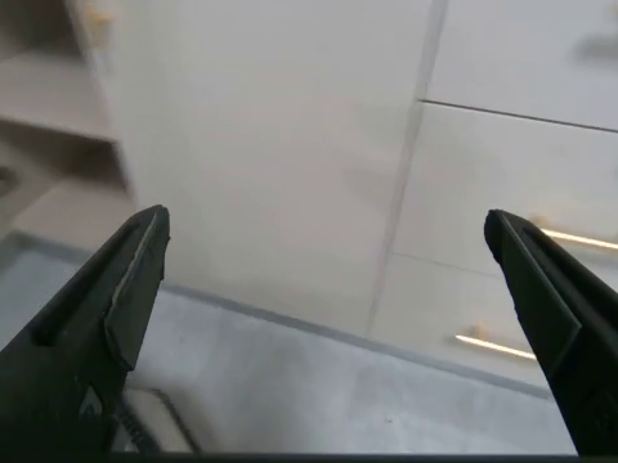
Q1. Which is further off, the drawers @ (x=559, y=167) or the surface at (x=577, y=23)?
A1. the drawers @ (x=559, y=167)

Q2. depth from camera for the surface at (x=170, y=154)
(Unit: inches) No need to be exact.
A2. roughly 23 inches

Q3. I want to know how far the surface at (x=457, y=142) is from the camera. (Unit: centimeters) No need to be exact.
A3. roughly 43 centimeters

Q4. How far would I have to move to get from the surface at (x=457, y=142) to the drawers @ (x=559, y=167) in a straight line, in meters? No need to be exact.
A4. roughly 0.10 meters

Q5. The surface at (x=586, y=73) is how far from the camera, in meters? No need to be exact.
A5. roughly 0.36 meters

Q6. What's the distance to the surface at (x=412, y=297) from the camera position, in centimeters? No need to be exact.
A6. roughly 61 centimeters

